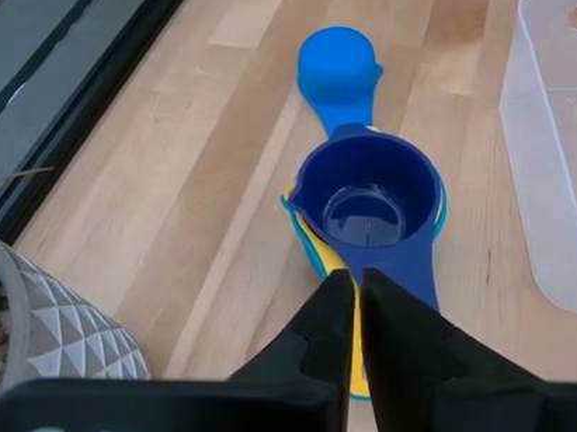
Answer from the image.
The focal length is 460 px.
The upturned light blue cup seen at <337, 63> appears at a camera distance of thirty-four centimetres.
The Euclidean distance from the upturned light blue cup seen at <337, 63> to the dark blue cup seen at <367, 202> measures thirteen centimetres.
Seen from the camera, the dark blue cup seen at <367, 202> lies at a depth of twenty-seven centimetres.
